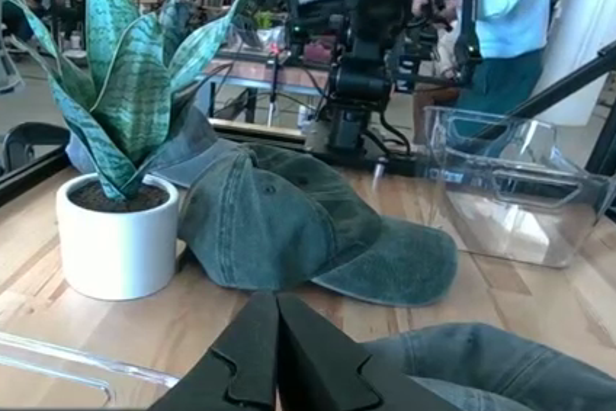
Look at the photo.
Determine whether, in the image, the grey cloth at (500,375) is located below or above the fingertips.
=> Below
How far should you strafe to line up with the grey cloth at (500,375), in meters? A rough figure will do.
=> 0.14 to the right
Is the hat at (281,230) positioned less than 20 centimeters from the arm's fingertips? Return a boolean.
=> False
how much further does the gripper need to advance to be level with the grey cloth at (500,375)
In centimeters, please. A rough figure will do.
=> 13
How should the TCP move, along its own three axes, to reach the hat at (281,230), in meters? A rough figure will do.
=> 0.02 to the right / 0.07 down / 0.26 forward
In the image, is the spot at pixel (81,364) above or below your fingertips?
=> Below
